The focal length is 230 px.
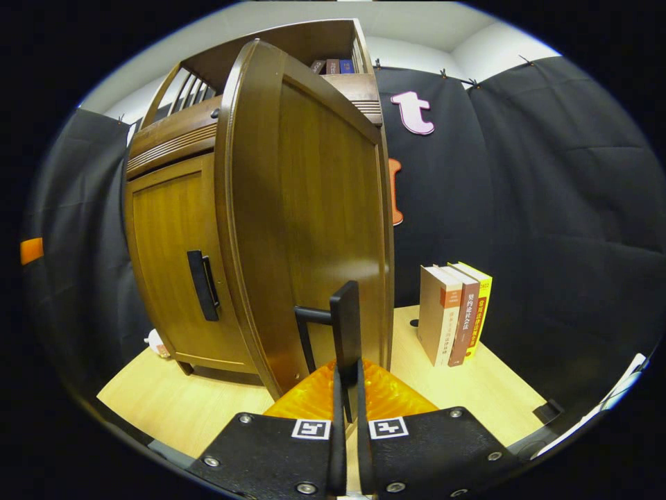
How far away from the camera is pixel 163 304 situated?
1.265 ft

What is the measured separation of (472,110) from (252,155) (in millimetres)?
1308

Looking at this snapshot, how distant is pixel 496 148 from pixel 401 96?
54.7 cm

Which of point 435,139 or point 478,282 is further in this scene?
point 435,139

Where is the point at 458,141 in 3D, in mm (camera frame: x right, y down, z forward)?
(590, -601, 828)

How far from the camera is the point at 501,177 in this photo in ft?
2.58

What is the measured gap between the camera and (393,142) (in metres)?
0.84

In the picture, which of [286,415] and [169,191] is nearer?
[286,415]

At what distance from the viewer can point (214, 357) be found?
41.6 centimetres

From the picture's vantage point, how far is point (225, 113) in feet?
0.34

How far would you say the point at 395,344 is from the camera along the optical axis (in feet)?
2.10

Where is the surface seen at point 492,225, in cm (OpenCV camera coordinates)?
(76.6, -14.2, 87.3)

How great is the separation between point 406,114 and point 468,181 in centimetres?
46.0

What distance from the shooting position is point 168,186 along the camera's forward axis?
1.050ft

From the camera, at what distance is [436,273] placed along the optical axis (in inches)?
21.03

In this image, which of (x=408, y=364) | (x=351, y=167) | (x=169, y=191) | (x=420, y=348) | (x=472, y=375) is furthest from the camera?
(x=420, y=348)

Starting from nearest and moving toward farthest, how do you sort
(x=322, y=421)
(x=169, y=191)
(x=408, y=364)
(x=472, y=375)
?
(x=322, y=421) < (x=169, y=191) < (x=472, y=375) < (x=408, y=364)

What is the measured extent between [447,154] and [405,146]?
0.21m

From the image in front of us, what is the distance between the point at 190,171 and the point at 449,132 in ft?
3.51

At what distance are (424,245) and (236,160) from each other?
3.023 ft

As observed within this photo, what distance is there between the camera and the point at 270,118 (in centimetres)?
12.8

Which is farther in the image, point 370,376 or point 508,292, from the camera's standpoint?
point 508,292

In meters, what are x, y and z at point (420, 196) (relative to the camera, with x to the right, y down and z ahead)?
(0.373, -0.261, 0.879)
